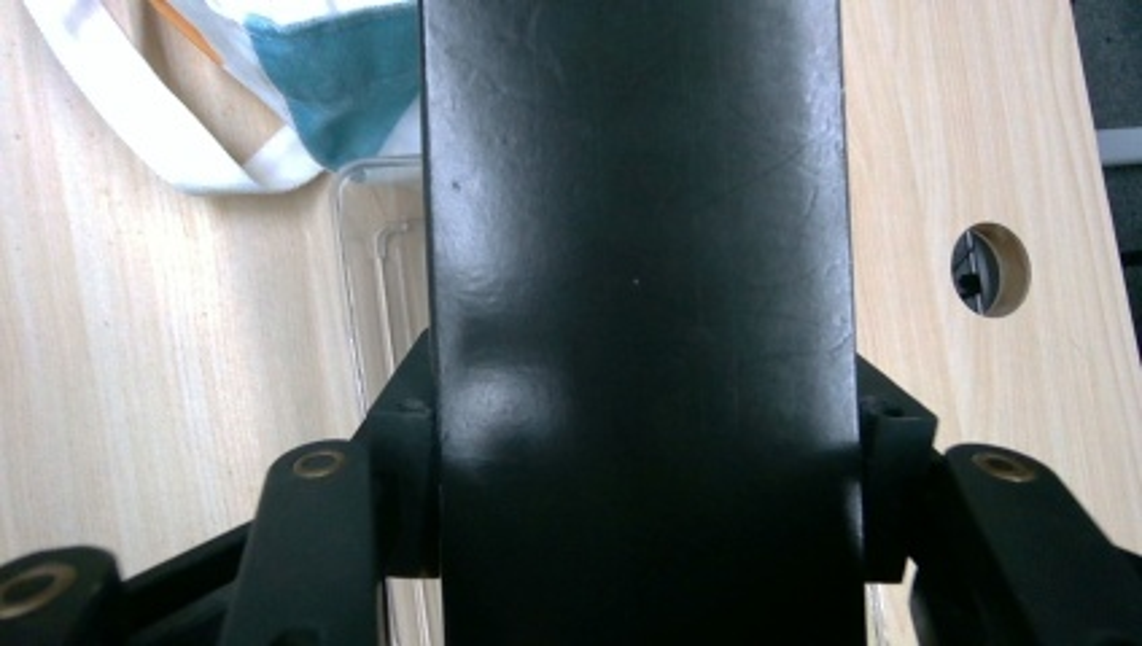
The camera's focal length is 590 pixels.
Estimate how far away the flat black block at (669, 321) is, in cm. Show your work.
Physical size: about 5.1 cm
Edge pixels: (434, 331), (851, 314)
Size in pixels = sqrt((851 - 434)^2 + (331 - 314)^2) = 417 px
Distance = focal length * physical size / size in pixels = 590 * 5.1 / 417 = 7.2 cm
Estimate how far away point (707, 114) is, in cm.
7.1
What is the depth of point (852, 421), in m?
0.072
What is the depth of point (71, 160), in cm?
21.9
